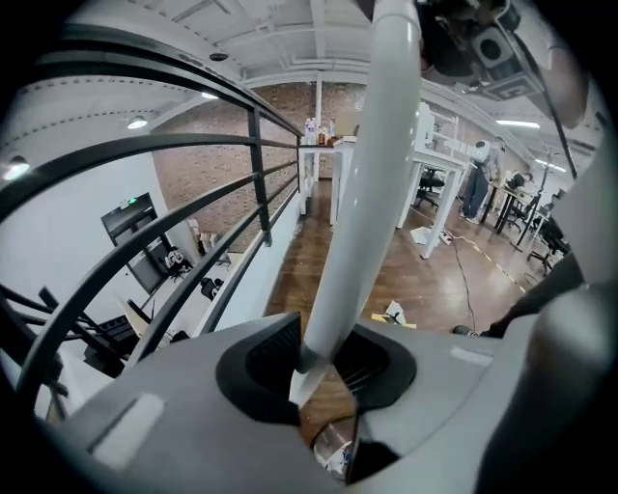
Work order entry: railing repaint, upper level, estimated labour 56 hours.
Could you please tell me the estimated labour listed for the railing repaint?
The estimated labour listed is 56 hours.

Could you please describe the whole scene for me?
This is a wide, fisheye view of an indoor workspace with a wooden floor, white tables and a brick wall at the back. A dark railing runs along the left, overlooking a lower area with white walls, while people and desks can be seen on the right. A pale curved bar and grey gripper parts fill much of the foreground.

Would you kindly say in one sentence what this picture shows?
It shows a fisheye view past a gripper into an office-like or workshop-like room with a dark railing, white tables and a few people in the background.

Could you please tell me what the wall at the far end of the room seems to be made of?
It appears to be brick.

Along the viewing direction, how far away is the point seen at 372,175?
0.054 m.

whether the point seen at 395,314 is farther from the viewer than the spot at 332,142
No.

